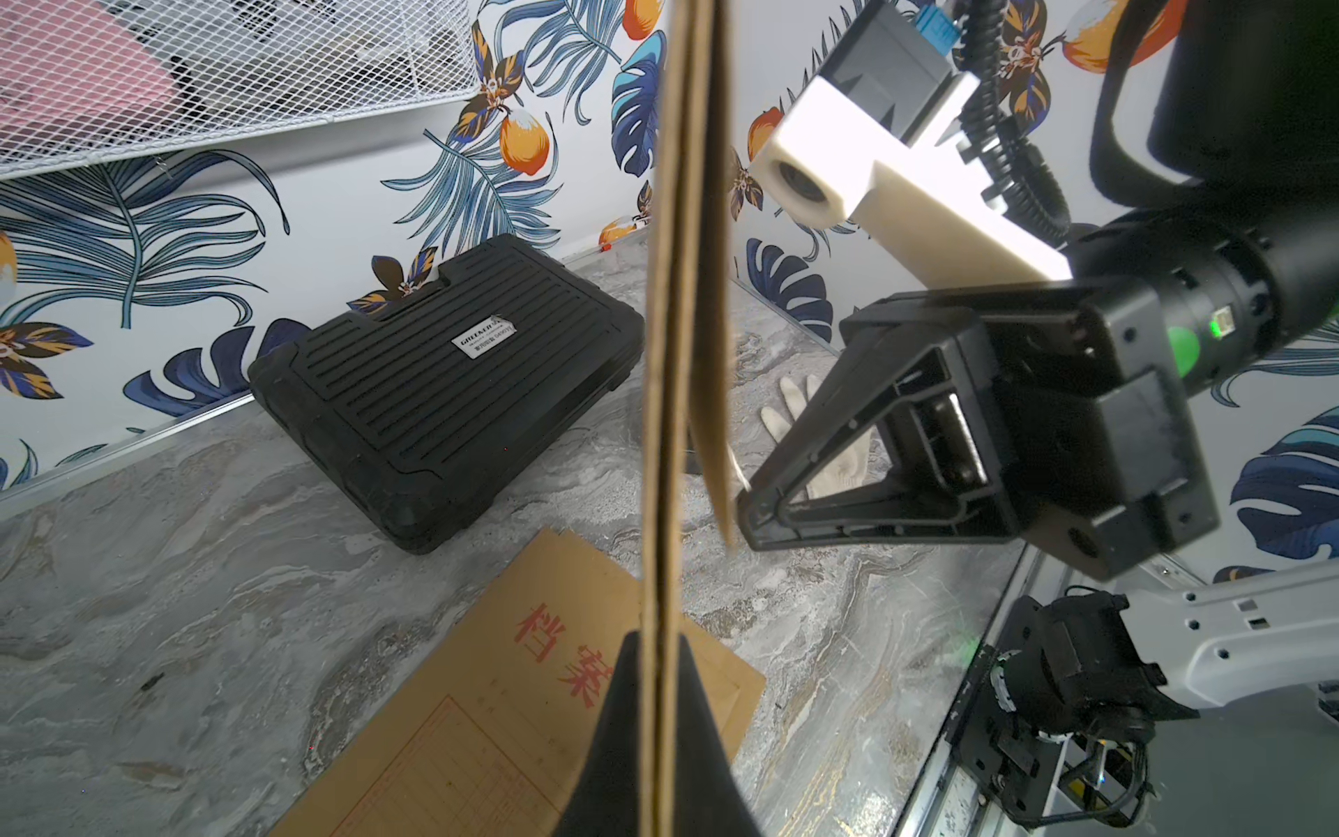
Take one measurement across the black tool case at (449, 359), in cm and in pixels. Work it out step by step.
Real span ~ 35.7 cm
Edges: (327, 475), (554, 261)
Apparent span = sqrt((554 - 327)**2 + (475 - 261)**2) = 312 px
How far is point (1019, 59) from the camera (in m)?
0.484
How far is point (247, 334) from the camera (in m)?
0.526
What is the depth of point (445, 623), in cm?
42.4
